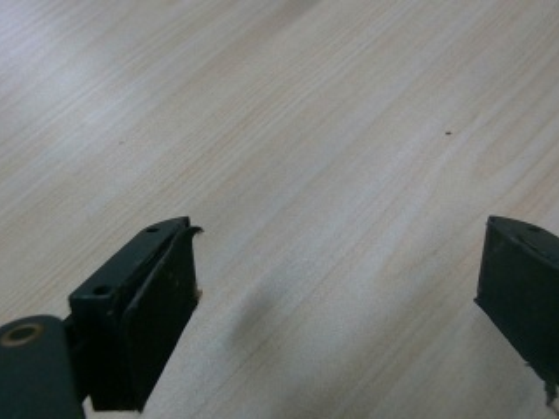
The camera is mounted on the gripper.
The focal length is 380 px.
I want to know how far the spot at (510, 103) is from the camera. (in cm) 13.6
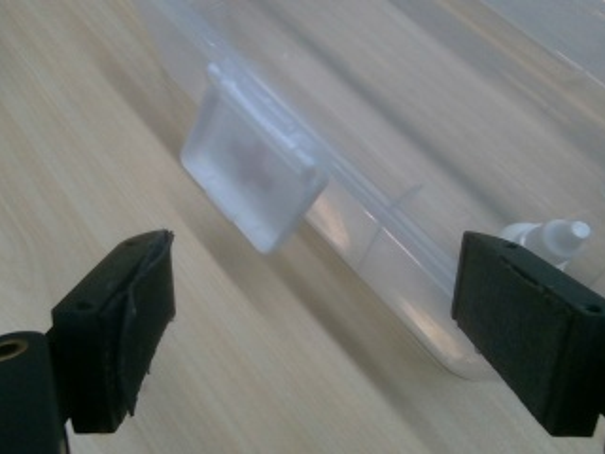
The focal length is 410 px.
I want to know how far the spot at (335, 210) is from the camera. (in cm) 24.6
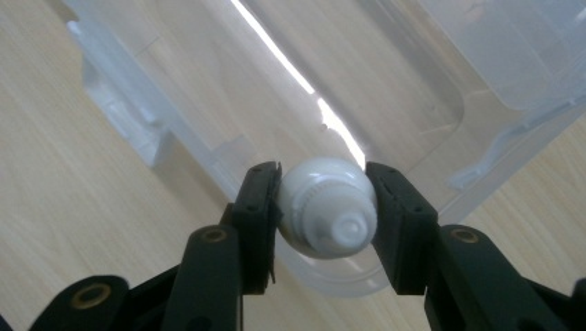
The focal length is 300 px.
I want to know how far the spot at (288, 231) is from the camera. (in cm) 8.7
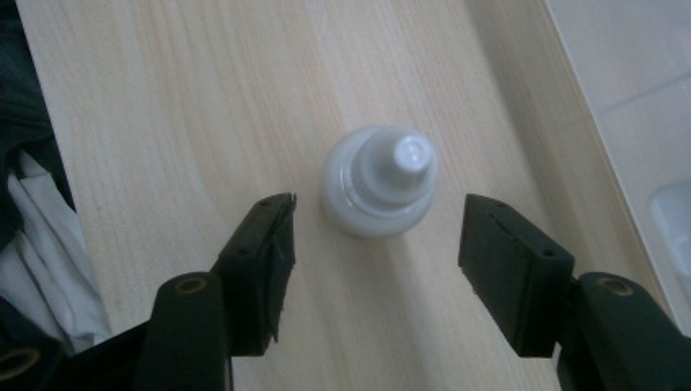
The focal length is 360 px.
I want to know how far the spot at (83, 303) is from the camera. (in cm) 19.3
